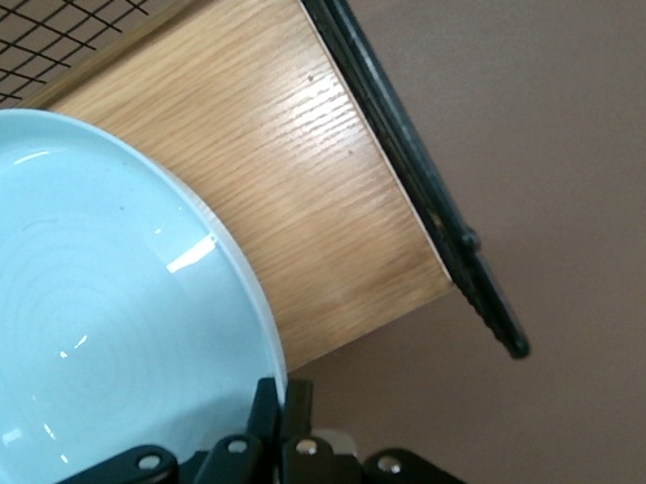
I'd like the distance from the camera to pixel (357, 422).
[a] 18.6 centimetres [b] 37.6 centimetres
[b]
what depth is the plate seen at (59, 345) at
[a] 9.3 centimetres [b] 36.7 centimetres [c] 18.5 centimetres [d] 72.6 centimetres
[c]
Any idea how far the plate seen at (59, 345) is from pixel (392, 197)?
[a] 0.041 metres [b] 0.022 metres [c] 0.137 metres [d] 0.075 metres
[c]
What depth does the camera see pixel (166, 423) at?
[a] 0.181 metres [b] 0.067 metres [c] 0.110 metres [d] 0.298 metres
[a]
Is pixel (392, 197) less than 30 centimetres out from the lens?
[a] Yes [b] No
[a]
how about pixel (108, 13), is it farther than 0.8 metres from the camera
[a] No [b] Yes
[a]
